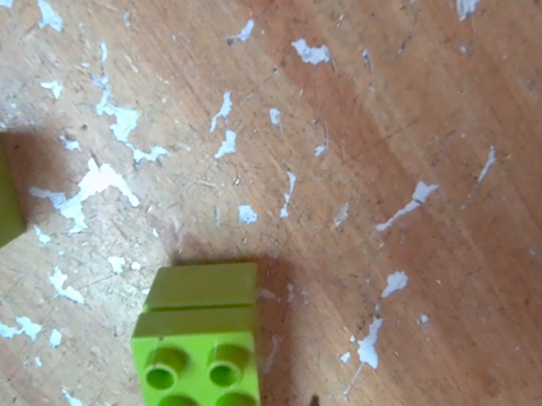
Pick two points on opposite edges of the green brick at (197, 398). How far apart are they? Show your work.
Real span ≈ 3.1 cm
Opposite edges: (145, 403), (260, 394)
Span in pixels = √((260 − 145)² + (403 − 394)²) = 115 px
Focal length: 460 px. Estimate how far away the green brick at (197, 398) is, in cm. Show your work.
Depth = focal length × real span / span in pixels = 460 × 3.1 / 115 = 12.4 cm
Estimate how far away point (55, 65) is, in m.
0.139
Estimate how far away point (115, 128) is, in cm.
14.2
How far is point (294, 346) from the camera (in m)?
0.153
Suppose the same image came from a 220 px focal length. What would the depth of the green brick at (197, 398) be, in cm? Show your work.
Depth = focal length × real span / span in pixels = 220 × 3.1 / 115 = 5.9 cm
